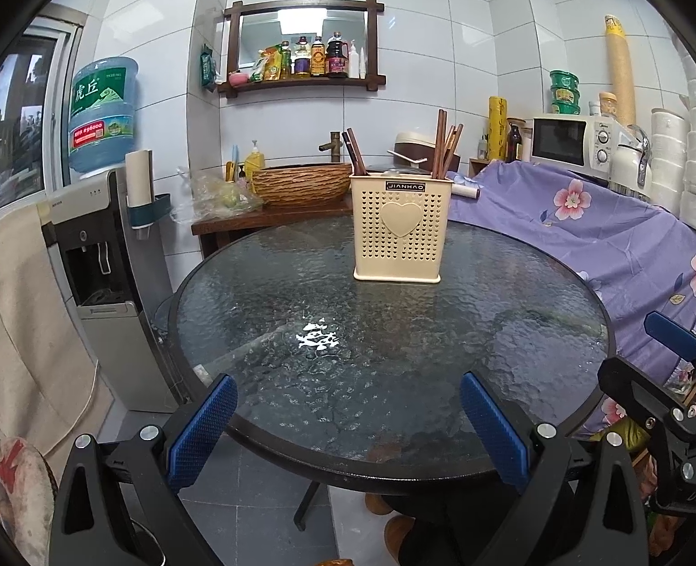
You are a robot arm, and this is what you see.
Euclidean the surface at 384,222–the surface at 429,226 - 2.5 in.
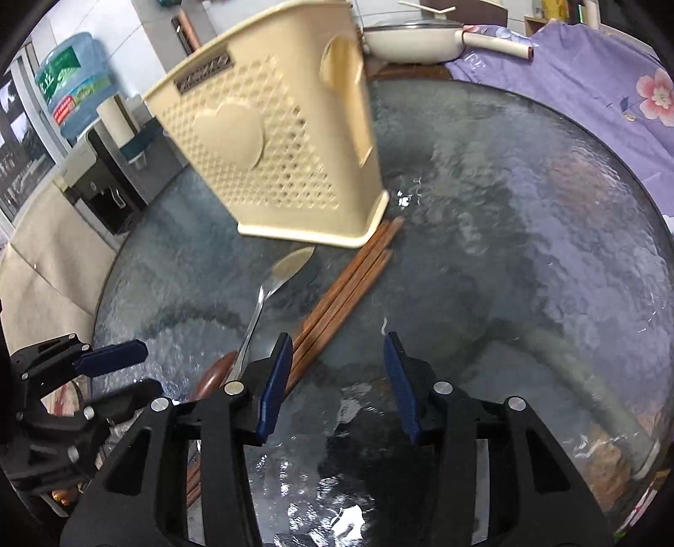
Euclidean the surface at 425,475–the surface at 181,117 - 9.9 in.
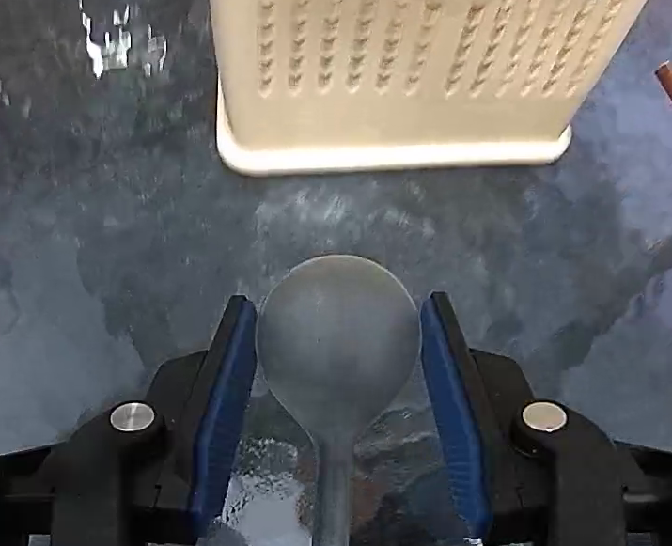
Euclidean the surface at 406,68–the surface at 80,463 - 5.3 in.
